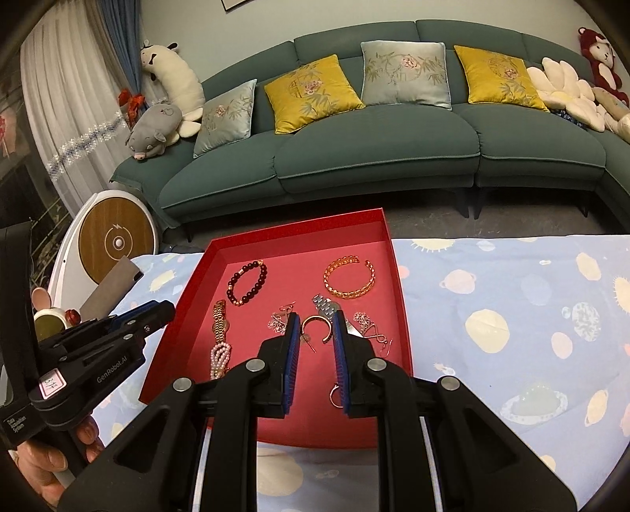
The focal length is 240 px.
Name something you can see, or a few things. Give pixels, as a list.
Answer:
- hoop earring (315,327)

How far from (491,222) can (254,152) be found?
96.9cm

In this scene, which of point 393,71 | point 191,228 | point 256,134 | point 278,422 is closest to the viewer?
point 278,422

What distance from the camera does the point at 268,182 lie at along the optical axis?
83.6cm

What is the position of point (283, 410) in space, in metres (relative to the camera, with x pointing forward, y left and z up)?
(0.063, 0.010, -0.048)

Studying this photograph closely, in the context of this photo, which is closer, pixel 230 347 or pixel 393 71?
pixel 230 347

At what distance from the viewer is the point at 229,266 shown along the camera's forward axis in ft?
1.134

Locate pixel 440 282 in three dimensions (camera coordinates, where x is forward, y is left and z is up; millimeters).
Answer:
(226, -129, -29)

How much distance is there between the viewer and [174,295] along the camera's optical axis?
333 millimetres

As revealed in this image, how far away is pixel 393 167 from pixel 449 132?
22.6 centimetres

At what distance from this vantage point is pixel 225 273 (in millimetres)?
335

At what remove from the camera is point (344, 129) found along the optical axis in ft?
2.508

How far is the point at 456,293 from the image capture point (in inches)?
8.30

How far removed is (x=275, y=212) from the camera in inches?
49.12

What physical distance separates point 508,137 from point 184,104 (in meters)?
1.810

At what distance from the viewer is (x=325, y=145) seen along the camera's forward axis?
2.426 ft

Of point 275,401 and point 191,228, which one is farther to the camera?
point 191,228

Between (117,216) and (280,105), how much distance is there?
94.2 cm
